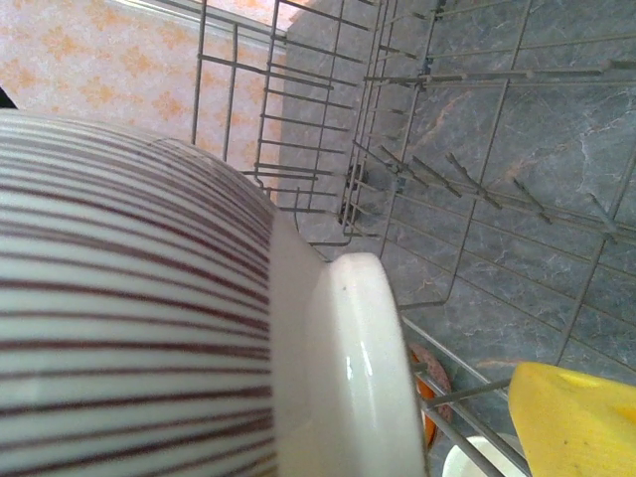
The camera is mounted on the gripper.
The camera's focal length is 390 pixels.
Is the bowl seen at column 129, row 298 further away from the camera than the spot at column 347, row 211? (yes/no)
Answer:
no
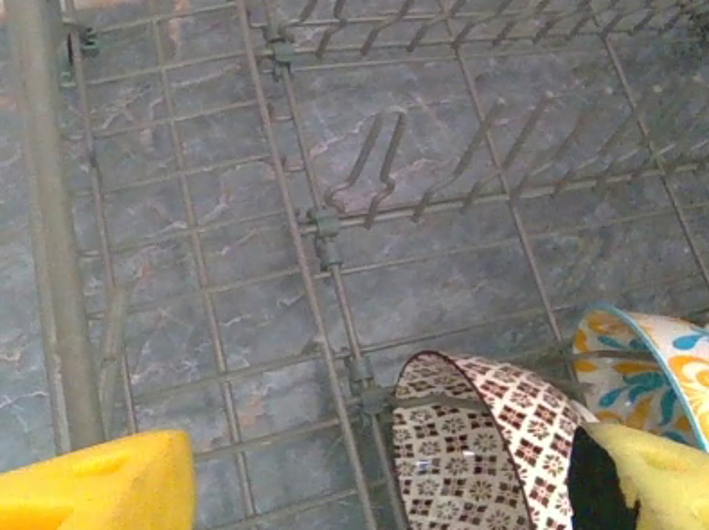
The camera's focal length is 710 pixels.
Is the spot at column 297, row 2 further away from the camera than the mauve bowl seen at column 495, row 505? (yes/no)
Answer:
yes
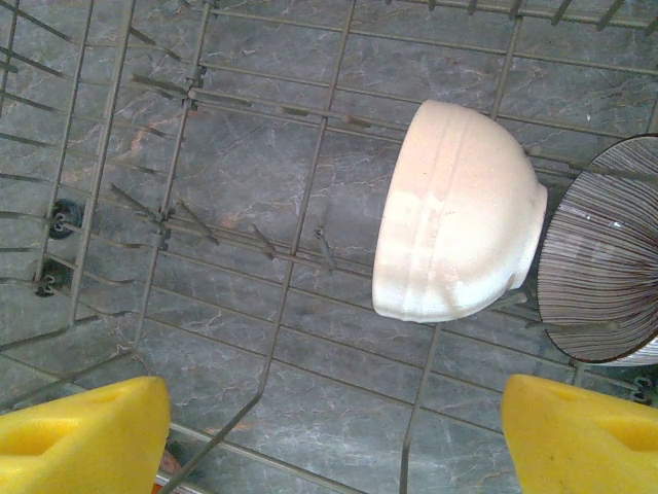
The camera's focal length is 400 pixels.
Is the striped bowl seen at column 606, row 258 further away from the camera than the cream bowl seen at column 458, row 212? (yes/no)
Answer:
yes
